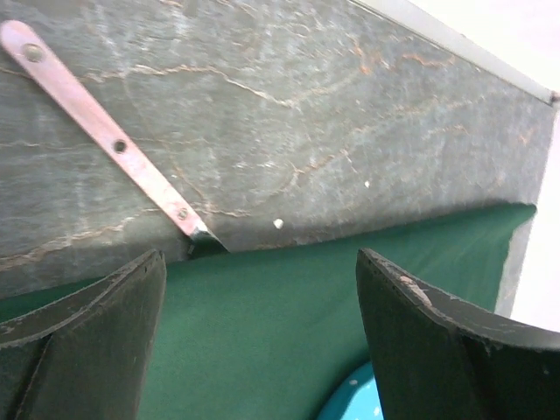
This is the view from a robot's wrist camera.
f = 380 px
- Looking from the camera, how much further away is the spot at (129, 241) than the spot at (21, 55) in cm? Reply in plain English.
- Relative to the camera, the spot at (129, 241) is deeper than the spot at (21, 55) by 4.9 centimetres.
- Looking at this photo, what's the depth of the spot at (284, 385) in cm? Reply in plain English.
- Measured from the camera, the spot at (284, 385) is 28.2 centimetres away.
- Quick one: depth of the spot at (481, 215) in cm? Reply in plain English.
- In this image, the depth of the spot at (481, 215) is roughly 46.1 centimetres.
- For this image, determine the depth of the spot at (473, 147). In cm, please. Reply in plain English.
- The photo places the spot at (473, 147) at a depth of 44.4 centimetres.
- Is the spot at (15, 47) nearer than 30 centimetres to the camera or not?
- Yes.
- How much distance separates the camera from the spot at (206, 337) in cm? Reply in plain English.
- The spot at (206, 337) appears at a camera distance of 21.4 centimetres.
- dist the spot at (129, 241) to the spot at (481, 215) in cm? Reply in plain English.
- The actual distance between the spot at (129, 241) and the spot at (481, 215) is close to 42.1 centimetres.
